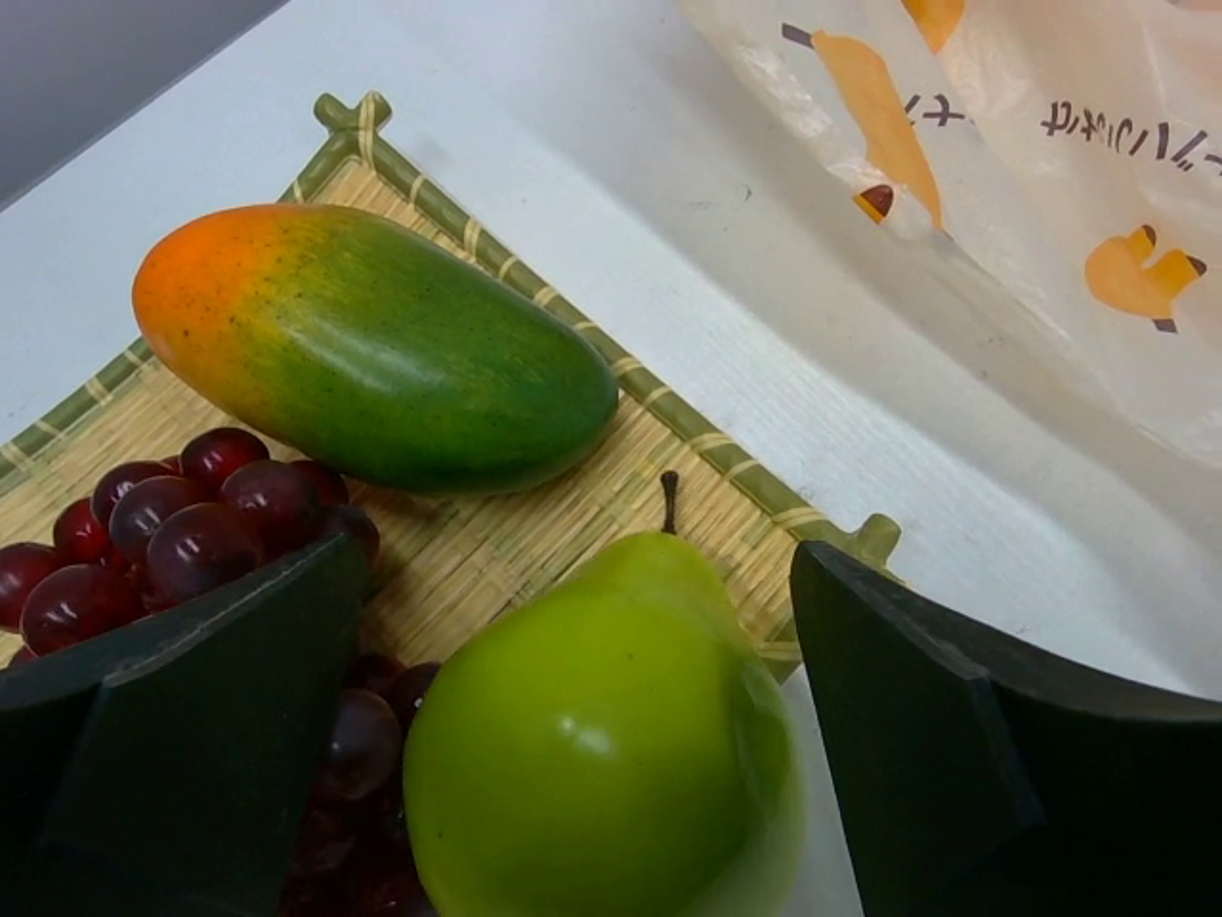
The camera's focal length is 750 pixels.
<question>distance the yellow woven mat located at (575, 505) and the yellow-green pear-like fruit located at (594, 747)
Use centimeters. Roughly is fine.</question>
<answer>The yellow woven mat located at (575, 505) and the yellow-green pear-like fruit located at (594, 747) sit about 11 cm from each other.</answer>
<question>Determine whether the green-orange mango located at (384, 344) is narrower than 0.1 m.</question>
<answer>Yes.</answer>
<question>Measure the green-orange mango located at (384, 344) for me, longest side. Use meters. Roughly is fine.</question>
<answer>Judging from the image, the green-orange mango located at (384, 344) is about 0.11 m long.</answer>
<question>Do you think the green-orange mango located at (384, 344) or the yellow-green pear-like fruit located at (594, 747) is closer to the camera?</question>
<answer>Depth-wise, of the green-orange mango located at (384, 344) and the yellow-green pear-like fruit located at (594, 747), the nearer is the yellow-green pear-like fruit.</answer>
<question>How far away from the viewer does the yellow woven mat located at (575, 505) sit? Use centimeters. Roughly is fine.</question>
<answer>The z-distance from the camera to the yellow woven mat located at (575, 505) is 21 cm.</answer>
